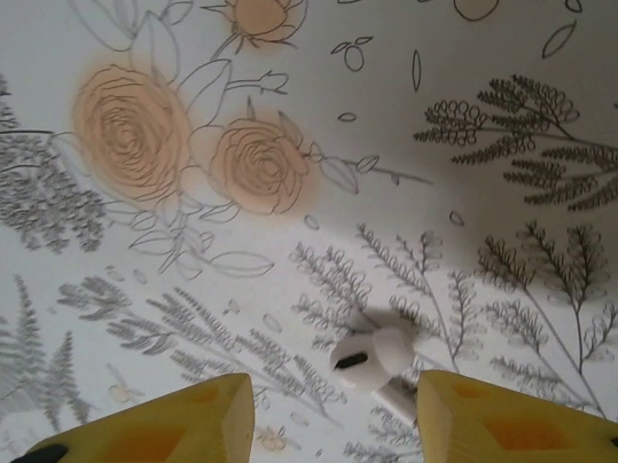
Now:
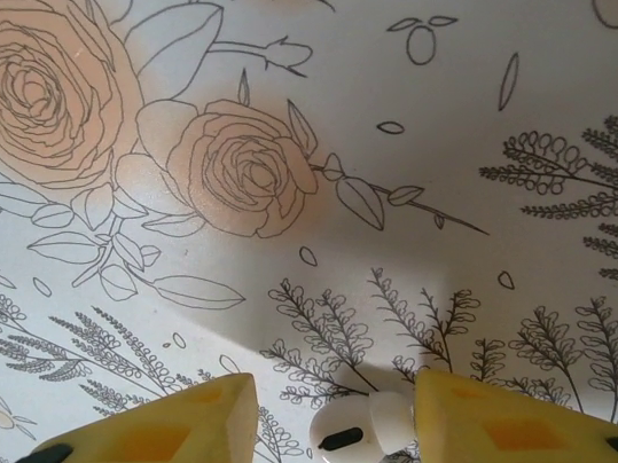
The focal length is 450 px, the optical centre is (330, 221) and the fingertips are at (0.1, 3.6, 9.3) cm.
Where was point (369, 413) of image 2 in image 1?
[373, 341]
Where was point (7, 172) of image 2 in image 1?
[114, 194]
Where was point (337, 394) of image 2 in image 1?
[352, 336]
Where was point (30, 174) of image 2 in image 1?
[128, 193]
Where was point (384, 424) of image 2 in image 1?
[386, 350]
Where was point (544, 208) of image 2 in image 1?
[467, 155]
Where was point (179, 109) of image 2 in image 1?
[213, 131]
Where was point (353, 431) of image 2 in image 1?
[360, 355]
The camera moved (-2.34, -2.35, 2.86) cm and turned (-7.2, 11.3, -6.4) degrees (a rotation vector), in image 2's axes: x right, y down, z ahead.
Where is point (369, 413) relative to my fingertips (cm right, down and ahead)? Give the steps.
In image 1: (373, 341)
Lens distortion: small
With the camera's turn undone = (373, 341) rotated by (7.2, -11.3, 6.4) degrees = (274, 281)
Disparity in y = 281 - 413 = -132 px
Pixels from centre = 281 - 221 = 60 px
Depth = (focal length * move down - pixels from centre * move ahead) / disparity = (450 * (-2.35) - 60 * 2.86) / (-132) = (-1057.5 - 171.6) / (-132) = -1229.1 / (-132) = 9.3 cm
Right of the camera = (x - centre x) * depth / focal length = (369 - 330) * 9.3 / 450 = 0.8 cm
Down from the camera = (y - centre y) * depth / focal length = (413 - 221) * 9.3 / 450 = 4.0 cm
Offset = (right, down, depth) - fingertips = (0.8, 4.0, 9.3) - (0.1, 3.6, 9.3) = (0.7, 0.4, 0.0) cm
Between the fingers? yes
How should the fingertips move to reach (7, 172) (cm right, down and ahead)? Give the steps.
In image 1: (114, 194)
Lens distortion: small
With the camera's turn undone = (114, 194) rotated by (7.2, -11.3, 6.4) degrees = (-6, 96)
Disparity in y = 96 - 172 = -76 px
Pixels from centre = 96 - 221 = -125 px
Depth = (focal length * move down - pixels from centre * move ahead) / disparity = (450 * (-2.35) - (-125) * 2.86) / (-76) = (-1057.5 - (-357.5)) / (-76) = -700 / (-76) = 9.2 cm
Right of the camera = (x - centre x) * depth / focal length = (7 - 330) * 9.2 / 450 = -6.6 cm
Down from the camera = (y - centre y) * depth / focal length = (172 - 221) * 9.2 / 450 = -1.0 cm
Offset = (right, down, depth) - fingertips = (-6.6, -1.0, 9.2) - (0.1, 3.6, 9.3) = (-6.7, -4.6, -0.1) cm
Between the fingers? no
